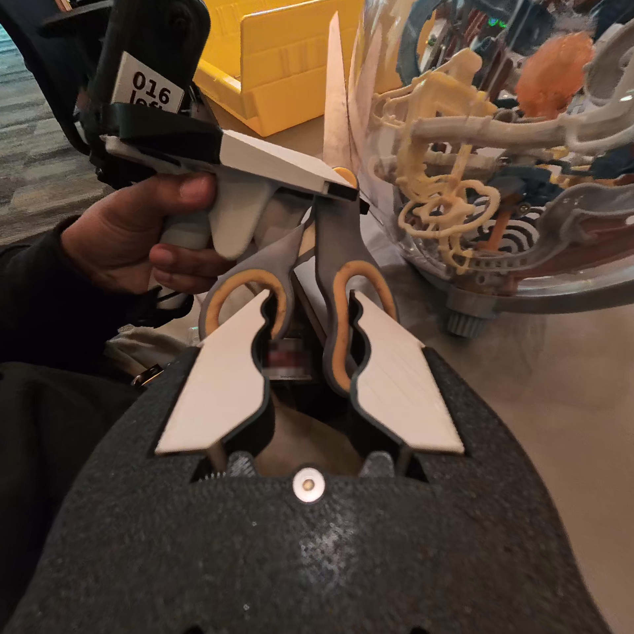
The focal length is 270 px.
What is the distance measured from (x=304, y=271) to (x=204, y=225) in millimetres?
78

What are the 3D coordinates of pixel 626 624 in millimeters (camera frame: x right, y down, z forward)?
(123, 122, 106)

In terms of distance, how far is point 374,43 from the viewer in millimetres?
113

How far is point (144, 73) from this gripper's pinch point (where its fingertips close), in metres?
0.17

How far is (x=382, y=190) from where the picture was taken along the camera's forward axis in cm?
13.0

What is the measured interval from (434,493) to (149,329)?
32.7 centimetres

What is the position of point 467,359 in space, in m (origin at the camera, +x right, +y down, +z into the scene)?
(0.094, 0.027, 0.167)

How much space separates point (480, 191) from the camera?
0.10m

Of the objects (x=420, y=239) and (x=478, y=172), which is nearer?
(x=478, y=172)

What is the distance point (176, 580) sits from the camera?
0.04 metres

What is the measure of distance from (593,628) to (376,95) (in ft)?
0.54

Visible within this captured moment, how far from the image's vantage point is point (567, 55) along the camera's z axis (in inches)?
2.72

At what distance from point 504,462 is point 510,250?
8.8cm

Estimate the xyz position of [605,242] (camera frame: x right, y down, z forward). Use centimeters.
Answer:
(9.9, -2.5, 9.1)

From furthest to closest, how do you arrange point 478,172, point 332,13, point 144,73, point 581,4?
1. point 332,13
2. point 144,73
3. point 478,172
4. point 581,4

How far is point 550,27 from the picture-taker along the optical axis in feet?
0.22

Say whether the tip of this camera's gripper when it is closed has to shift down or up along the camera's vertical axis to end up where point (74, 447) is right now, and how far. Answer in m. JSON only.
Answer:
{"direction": "down", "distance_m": 0.083}

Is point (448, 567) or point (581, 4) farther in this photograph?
point (581, 4)

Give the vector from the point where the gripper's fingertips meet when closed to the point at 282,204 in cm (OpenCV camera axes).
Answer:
(-2.2, -5.7, 1.7)

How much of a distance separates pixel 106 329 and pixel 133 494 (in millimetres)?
221

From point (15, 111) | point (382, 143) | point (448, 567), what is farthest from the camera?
point (15, 111)

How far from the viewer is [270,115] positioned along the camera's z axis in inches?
12.30

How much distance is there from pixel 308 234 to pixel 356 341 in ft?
0.20

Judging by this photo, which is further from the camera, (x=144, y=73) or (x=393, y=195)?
(x=144, y=73)

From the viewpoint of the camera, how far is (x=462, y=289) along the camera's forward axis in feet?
0.46

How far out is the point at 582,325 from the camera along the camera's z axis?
176 mm

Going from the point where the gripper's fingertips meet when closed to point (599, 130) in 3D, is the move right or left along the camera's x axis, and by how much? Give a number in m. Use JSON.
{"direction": "right", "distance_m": 0.076}
